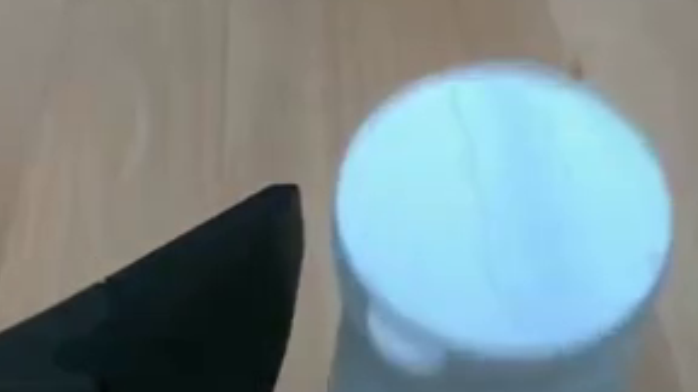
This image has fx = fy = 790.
- Is the white cap at (502, 216) narrow enough to go between the gripper's fingers at their full opening of 8 cm?
- Yes
- To place the white cap at (502, 216) at the horizontal centre of the image, should we move it left or right?
- Left
